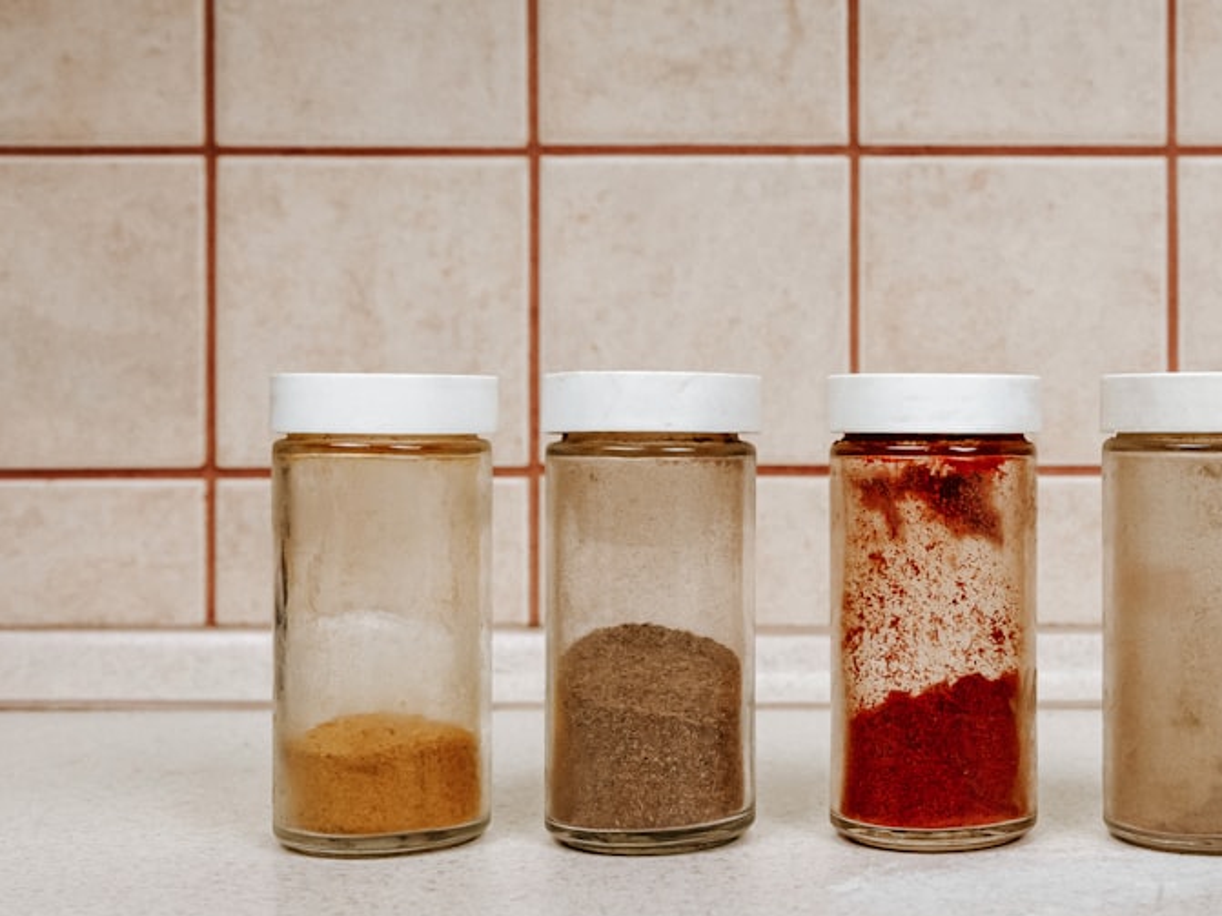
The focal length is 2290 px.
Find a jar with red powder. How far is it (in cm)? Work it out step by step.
Position in the image: (935, 610)
Edge pixels: (931, 847), (935, 374)
Size in pixels = sqrt((935 - 931)**2 + (847 - 374)**2) = 473 px
Physical size ~ 10.8 cm
Distance from the camera = focal length * physical size / size in pixels = 2290 * 10.8 / 473 = 52.3 cm
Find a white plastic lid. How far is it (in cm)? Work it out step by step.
Position in the image: (383, 403)
Edge pixels: (270, 401), (496, 405)
Size in pixels = sqrt((496 - 270)**2 + (405 - 401)**2) = 226 px
Physical size ~ 5.1 cm
Distance from the camera = focal length * physical size / size in pixels = 2290 * 5.1 / 226 = 51.7 cm
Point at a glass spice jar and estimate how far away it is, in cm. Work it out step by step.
Position in the image: (1208, 609)
Edge pixels: (1208, 372), (1208, 849)
Size in pixels = 849 - 372 = 477 px
Physical size ~ 10.8 cm
Distance from the camera = focal length * physical size / size in pixels = 2290 * 10.8 / 477 = 51.8 cm
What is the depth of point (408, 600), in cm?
52.7
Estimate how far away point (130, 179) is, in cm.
75.2
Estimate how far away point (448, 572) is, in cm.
53.2
